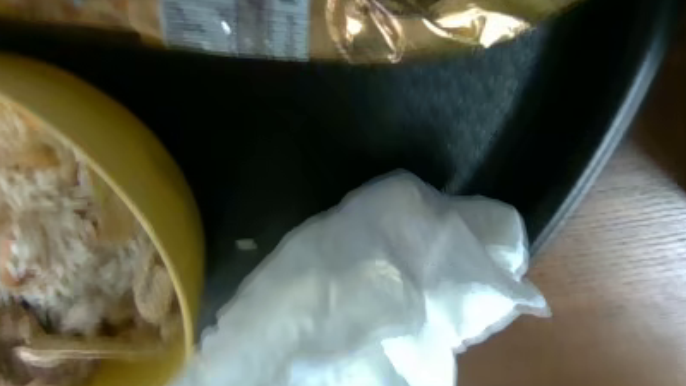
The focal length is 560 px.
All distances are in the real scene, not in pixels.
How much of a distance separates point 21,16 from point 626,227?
16.7 cm

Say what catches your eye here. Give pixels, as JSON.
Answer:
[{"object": "white napkin", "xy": [352, 338]}]

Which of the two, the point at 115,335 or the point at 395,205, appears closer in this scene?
the point at 395,205

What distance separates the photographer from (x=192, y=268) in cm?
14.4

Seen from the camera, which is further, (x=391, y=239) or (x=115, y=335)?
(x=115, y=335)

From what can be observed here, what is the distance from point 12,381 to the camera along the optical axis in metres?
0.173

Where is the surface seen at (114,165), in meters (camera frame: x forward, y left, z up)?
(0.125, 0.048, 0.006)

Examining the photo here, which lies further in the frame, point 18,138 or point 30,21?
point 18,138

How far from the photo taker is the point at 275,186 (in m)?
0.171

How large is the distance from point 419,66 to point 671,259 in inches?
4.03

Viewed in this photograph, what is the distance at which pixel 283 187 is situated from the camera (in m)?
0.171

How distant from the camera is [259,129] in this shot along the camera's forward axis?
0.540 ft

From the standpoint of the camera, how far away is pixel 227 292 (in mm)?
190

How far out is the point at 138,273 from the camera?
6.28 inches

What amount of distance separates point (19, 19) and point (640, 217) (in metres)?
0.169

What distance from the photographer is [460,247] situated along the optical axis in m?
0.124

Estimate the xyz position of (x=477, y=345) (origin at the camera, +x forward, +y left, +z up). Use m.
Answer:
(0.190, -0.048, -0.054)
